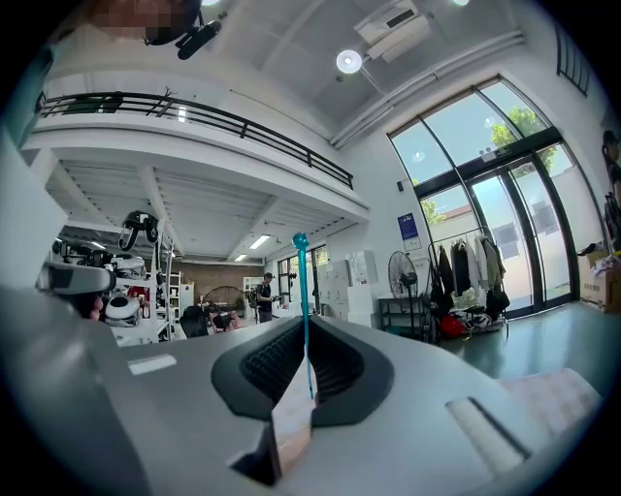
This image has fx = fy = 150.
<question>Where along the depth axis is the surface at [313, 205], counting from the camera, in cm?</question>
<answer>234.5 cm</answer>
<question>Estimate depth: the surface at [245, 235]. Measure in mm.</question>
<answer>3623 mm</answer>
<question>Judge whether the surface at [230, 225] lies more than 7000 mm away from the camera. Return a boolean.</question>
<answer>False</answer>
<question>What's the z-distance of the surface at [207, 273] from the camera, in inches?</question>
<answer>194.3 in</answer>
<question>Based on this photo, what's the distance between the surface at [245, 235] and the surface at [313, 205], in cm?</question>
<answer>222.4 cm</answer>
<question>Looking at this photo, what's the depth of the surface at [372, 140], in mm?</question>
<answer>3103 mm</answer>
